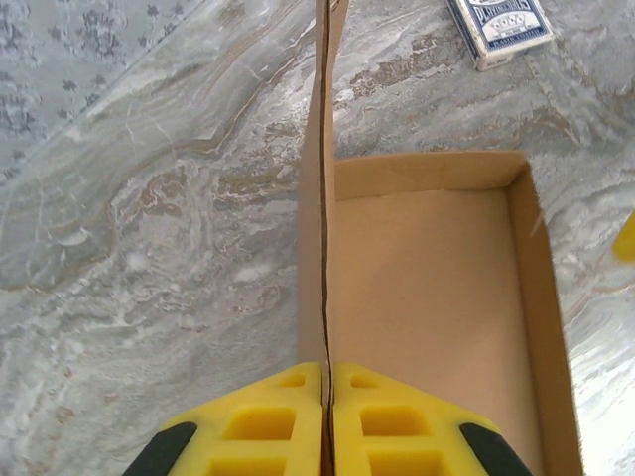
Seen from the camera, of the spot at pixel <4, 149> and the spot at pixel <120, 442> the further one is the spot at pixel <4, 149>.
In camera coordinates, the tray floor at <427, 297> has a depth of 310 millimeters.
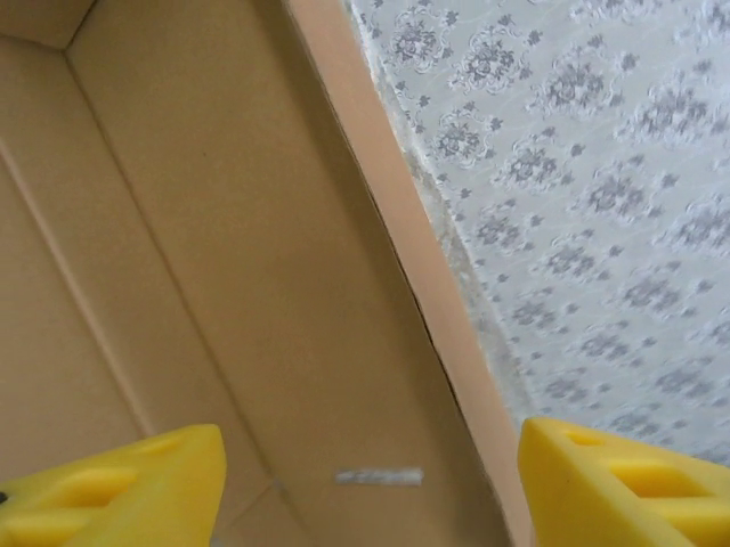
Seen from the camera, of the spot at pixel <597, 452> and the spot at pixel <453, 33> the further one is the spot at pixel <453, 33>.
In camera coordinates, the spot at pixel <533, 465> has a depth of 87 millimeters.
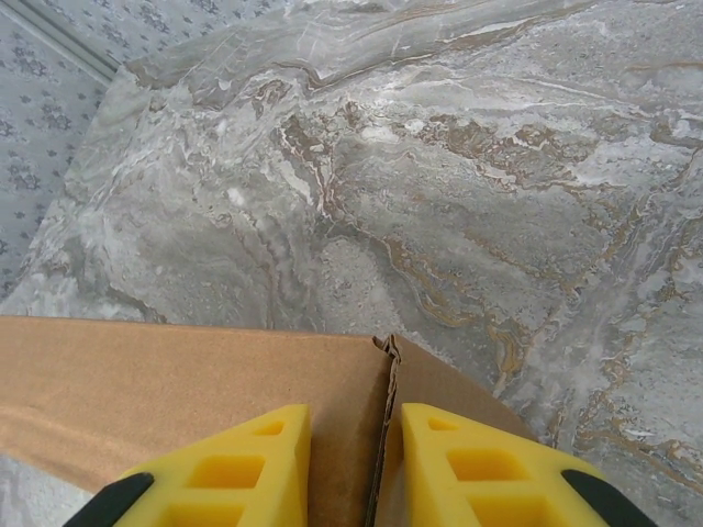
Seen from the camera, of the box at <166, 384> and the spot at pixel <286, 69> the further one is the spot at pixel <286, 69>.
In camera coordinates, the spot at pixel <569, 320> has a depth of 224 millimeters.
